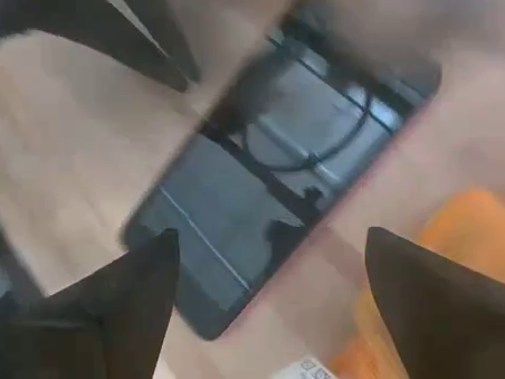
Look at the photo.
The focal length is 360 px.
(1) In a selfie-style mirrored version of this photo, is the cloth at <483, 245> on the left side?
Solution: Yes.
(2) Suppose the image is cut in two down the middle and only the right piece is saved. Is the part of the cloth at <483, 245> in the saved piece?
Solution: Yes.
